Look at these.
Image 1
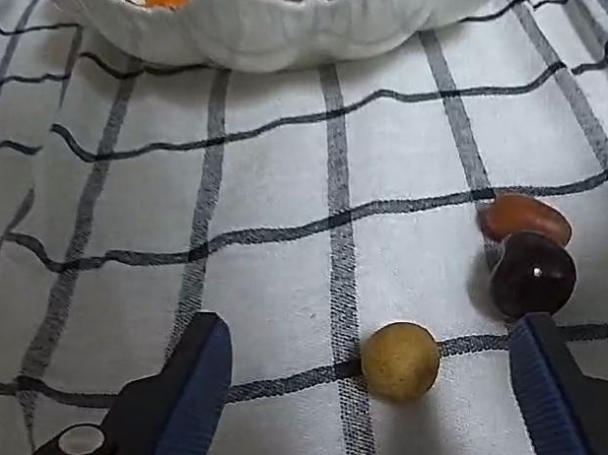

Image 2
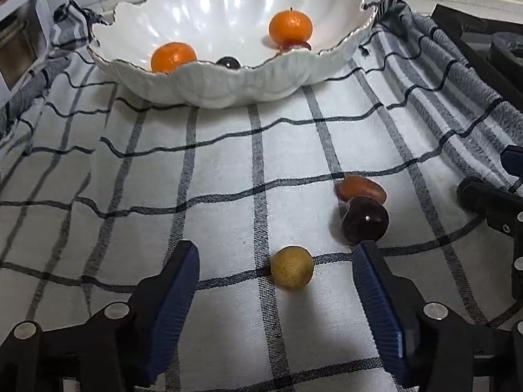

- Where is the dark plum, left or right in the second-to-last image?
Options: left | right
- right
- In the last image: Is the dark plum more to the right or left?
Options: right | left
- right
